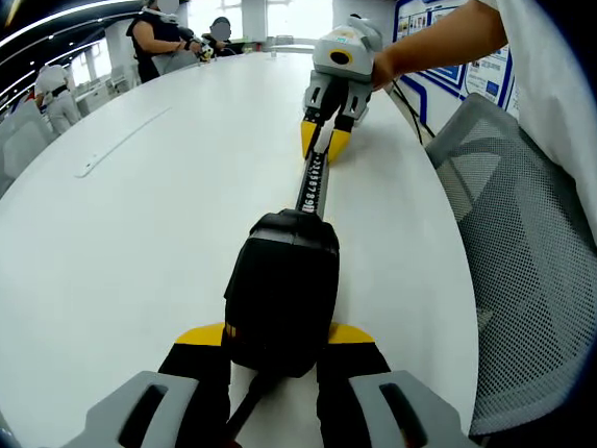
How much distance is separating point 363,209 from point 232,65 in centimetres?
115.4

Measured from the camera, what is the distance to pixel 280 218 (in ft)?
0.310

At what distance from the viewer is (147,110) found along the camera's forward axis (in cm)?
44.3

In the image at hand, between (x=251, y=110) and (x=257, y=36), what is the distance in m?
5.475

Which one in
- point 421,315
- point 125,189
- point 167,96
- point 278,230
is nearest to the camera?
point 278,230

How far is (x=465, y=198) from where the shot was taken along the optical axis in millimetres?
271

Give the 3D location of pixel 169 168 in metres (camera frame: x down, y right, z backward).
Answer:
(-0.078, -0.177, -0.259)

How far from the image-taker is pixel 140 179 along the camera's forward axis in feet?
0.792

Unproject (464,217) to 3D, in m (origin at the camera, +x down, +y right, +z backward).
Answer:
(-0.010, 0.248, -0.261)

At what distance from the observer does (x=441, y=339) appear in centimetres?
13.6

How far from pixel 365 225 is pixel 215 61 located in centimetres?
148.4

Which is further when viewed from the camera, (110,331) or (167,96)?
(167,96)

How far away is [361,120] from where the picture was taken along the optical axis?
26.2cm

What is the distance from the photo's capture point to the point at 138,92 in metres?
0.672

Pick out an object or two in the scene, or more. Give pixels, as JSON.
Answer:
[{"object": "grey mesh chair", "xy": [517, 262]}]

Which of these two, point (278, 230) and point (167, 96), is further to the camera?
point (167, 96)

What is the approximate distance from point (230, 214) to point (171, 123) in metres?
0.319

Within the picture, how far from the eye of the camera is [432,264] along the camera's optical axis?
0.608ft
